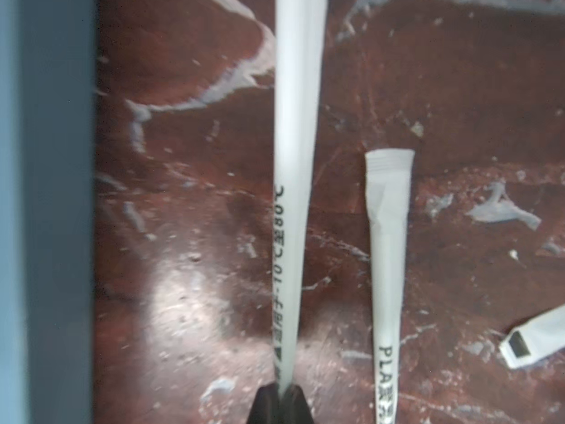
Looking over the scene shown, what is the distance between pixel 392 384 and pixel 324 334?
33 millimetres

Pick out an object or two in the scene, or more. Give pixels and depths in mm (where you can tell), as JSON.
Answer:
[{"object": "marble table", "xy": [178, 265], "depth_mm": 114}, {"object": "storage box", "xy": [46, 242]}]

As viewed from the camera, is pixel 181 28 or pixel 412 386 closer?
pixel 181 28

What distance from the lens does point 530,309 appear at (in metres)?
0.117

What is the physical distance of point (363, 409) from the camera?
123mm

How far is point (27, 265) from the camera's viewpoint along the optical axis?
8.4 cm

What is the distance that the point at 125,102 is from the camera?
0.343ft

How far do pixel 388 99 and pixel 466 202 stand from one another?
1.75 inches

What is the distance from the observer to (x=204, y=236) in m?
0.112

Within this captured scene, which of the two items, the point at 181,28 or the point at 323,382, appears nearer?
the point at 181,28

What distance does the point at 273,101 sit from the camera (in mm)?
105

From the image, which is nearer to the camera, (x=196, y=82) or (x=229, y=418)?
(x=196, y=82)

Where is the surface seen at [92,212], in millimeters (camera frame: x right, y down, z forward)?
(-68, 0, 107)

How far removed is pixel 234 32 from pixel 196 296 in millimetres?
88

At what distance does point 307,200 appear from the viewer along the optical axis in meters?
0.109

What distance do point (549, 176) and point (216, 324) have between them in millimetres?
131

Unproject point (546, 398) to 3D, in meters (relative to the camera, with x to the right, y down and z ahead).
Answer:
(0.107, 0.071, 0.123)

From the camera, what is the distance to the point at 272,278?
0.114m
